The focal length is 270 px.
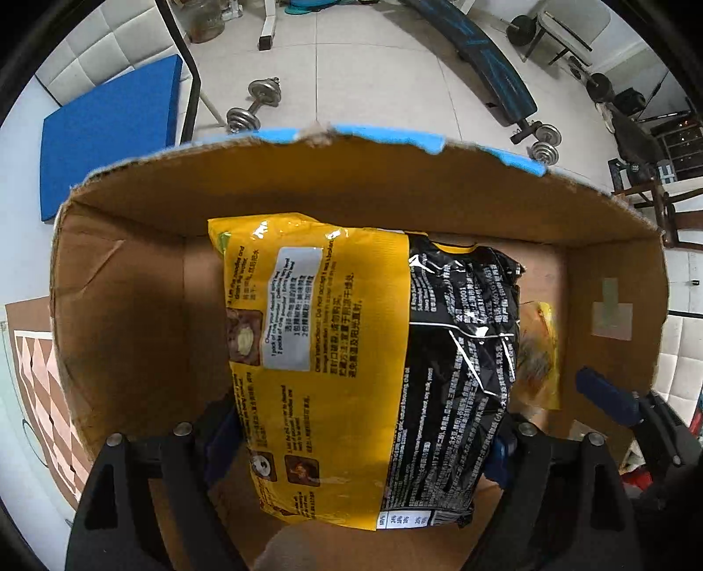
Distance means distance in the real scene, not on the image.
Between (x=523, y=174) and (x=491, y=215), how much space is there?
0.056 metres

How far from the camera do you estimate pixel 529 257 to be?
0.603 ft

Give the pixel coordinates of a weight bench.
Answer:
(483,70)

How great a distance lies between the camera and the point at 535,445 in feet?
0.198

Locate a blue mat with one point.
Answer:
(110, 144)

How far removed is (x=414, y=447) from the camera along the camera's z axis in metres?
0.075

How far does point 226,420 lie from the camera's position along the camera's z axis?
7.7 centimetres

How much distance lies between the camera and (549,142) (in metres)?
0.894

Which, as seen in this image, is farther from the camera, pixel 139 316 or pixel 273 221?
pixel 139 316

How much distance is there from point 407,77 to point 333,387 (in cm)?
130.2

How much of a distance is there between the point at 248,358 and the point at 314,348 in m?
0.022

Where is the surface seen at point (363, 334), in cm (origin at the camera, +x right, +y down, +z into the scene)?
(0.3, 1.0, 7.4)

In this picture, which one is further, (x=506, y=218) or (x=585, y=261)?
(x=585, y=261)

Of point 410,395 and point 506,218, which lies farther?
point 506,218

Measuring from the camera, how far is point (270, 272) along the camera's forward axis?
8.1 centimetres

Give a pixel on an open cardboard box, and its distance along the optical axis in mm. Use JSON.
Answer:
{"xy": [351, 185], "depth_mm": 90}

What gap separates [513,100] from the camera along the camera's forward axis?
828mm

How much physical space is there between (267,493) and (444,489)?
0.228 feet

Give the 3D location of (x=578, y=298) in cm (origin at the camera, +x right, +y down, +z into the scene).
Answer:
(20.1, 0.0, 17.9)

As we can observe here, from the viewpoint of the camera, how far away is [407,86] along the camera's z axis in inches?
34.62
